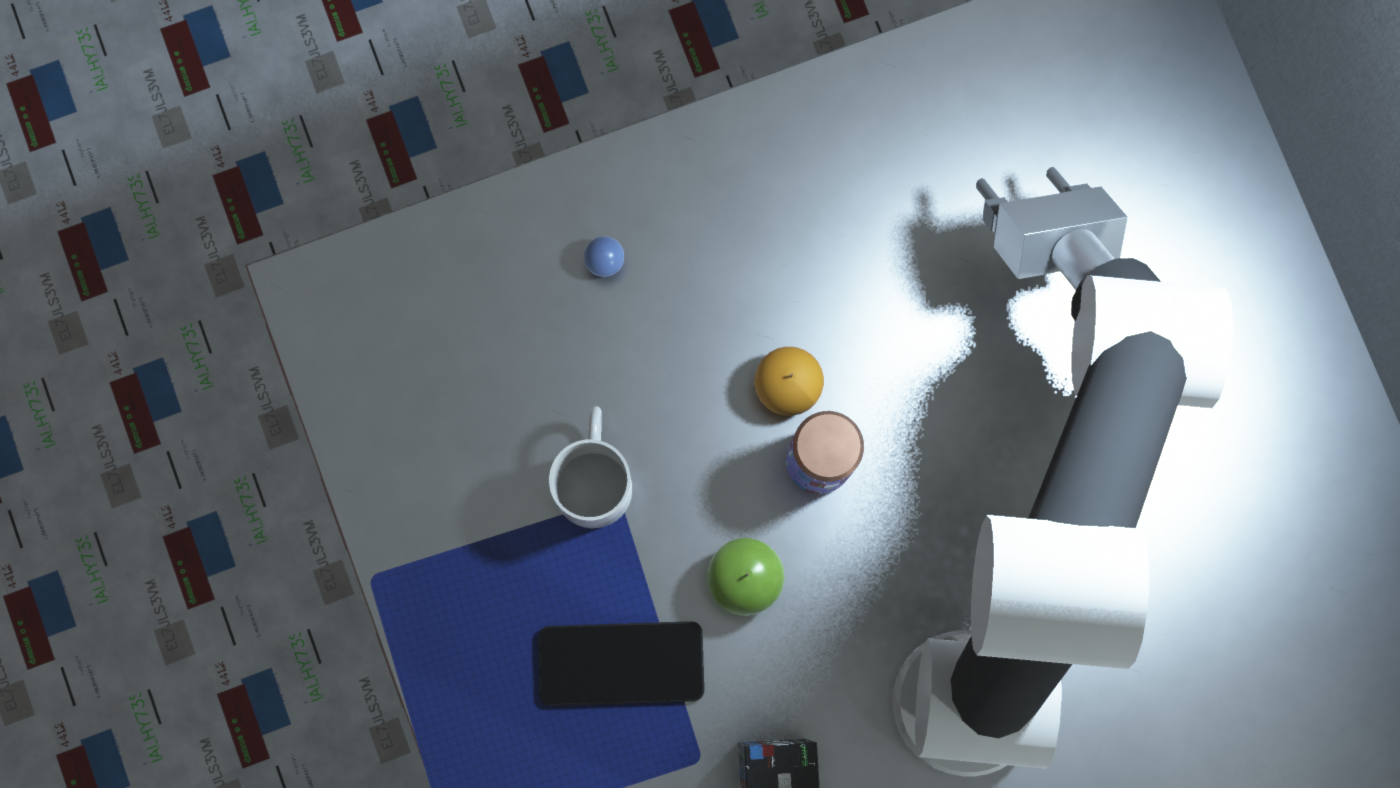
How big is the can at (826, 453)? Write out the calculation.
Actual size ~ 6.5 cm
Edges: (793, 436), (856, 468)
Size in the image = sqrt((856 - 793)**2 + (468 - 436)**2) = 71 px
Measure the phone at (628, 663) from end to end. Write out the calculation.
Actual size ~ 15.7 cm
Edges: (539, 666), (703, 661)
Size in the image = sqrt((703 - 539)**2 + (666 - 661)**2) = 164 px
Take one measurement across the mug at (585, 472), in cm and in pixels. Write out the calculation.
Actual size ~ 7.8 cm
Edges: (550, 490), (622, 455)
Size in the image = sqrt((622 - 550)**2 + (490 - 455)**2) = 80 px
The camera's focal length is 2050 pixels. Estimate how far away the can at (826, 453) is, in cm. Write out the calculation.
Distance from the camera = focal length * actual size / size in the image = 2050 * 6.5 / 71 = 187.7 cm
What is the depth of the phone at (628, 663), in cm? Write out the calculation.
Distance from the camera = focal length * actual size / size in the image = 2050 * 15.7 / 164 = 196.2 cm
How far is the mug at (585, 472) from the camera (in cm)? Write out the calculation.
Distance from the camera = focal length * actual size / size in the image = 2050 * 7.8 / 80 = 199.9 cm
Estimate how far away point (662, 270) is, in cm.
202.9
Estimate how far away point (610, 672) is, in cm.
196.2
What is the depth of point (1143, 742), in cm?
196.9
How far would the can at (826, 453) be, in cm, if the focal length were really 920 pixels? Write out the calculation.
Distance from the camera = focal length * actual size / size in the image = 920 * 6.5 / 71 = 84.2 cm
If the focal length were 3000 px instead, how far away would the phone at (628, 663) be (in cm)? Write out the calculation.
Distance from the camera = focal length * actual size / size in the image = 3000 * 15.7 / 164 = 287.2 cm
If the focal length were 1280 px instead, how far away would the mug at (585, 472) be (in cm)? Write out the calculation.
Distance from the camera = focal length * actual size / size in the image = 1280 * 7.8 / 80 = 124.8 cm
